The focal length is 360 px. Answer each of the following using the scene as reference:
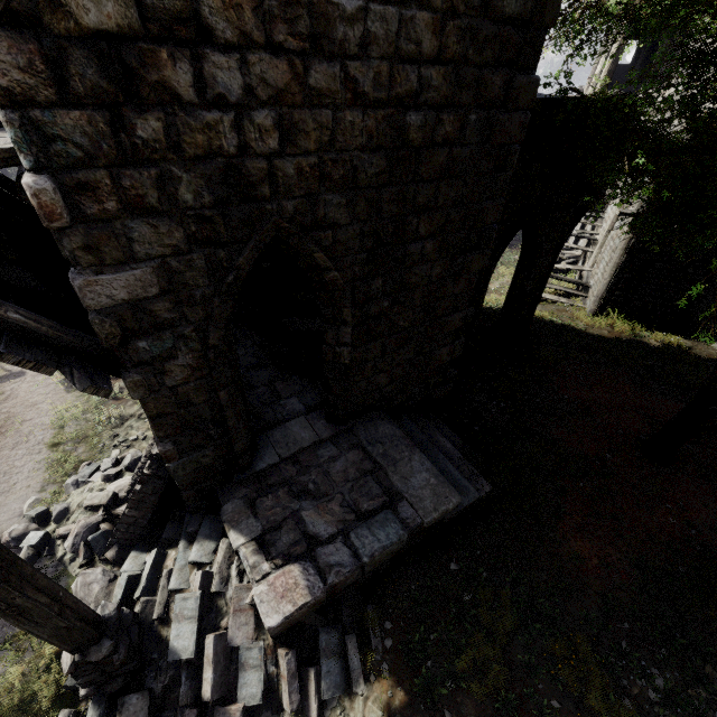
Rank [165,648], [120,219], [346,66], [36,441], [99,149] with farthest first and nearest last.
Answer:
[36,441] > [165,648] > [346,66] > [120,219] > [99,149]

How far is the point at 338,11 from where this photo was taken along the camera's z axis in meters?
3.30

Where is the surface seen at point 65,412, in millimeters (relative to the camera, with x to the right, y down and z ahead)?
(-7131, 1323, 8727)

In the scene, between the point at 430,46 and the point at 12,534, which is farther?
the point at 12,534

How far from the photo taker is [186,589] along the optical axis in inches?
205

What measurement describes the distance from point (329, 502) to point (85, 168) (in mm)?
5221

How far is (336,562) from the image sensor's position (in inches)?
204

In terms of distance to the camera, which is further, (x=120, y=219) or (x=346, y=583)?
(x=346, y=583)

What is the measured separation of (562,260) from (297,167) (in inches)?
704

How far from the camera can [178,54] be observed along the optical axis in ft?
9.42

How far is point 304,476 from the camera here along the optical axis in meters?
6.24

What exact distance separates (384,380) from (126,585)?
204 inches

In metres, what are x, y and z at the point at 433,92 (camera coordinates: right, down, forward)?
(0.88, -3.16, 4.25)

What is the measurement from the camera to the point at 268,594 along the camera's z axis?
4809 mm

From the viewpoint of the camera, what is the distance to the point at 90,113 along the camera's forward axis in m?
2.78

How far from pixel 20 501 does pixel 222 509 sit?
14.4 feet

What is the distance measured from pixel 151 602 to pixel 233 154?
19.6 ft

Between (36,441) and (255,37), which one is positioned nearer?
(255,37)

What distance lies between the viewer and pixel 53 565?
19.5ft

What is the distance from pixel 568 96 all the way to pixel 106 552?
38.5ft

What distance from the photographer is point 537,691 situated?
479cm

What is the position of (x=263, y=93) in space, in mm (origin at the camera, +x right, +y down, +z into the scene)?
(-880, -2463, 3332)

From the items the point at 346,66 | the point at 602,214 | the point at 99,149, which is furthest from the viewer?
the point at 602,214
